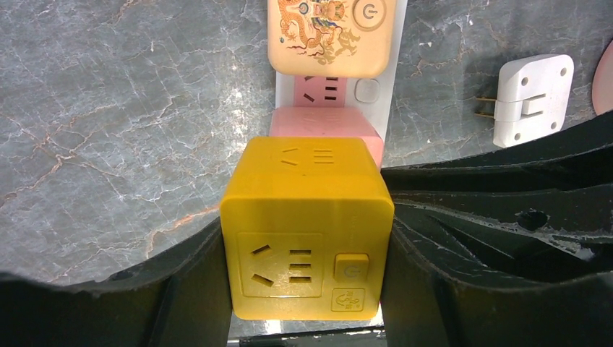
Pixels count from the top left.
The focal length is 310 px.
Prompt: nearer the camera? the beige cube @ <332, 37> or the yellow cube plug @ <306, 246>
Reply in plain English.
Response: Comparing the beige cube @ <332, 37> and the yellow cube plug @ <306, 246>, the smaller distance from the camera belongs to the yellow cube plug.

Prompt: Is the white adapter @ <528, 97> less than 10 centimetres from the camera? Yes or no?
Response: no

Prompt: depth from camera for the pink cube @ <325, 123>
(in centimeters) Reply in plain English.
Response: The z-distance from the camera to the pink cube @ <325, 123> is 18.3 centimetres.

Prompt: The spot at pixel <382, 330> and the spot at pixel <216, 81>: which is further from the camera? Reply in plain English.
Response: Checking the spot at pixel <382, 330> against the spot at pixel <216, 81>, the farther from the camera turns out to be the spot at pixel <382, 330>.

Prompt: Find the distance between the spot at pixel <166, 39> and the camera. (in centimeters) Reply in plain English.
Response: The distance from the camera to the spot at pixel <166, 39> is 21.5 centimetres.

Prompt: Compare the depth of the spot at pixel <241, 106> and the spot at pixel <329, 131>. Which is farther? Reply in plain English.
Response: Between the spot at pixel <241, 106> and the spot at pixel <329, 131>, the more distant from the lens is the spot at pixel <241, 106>.

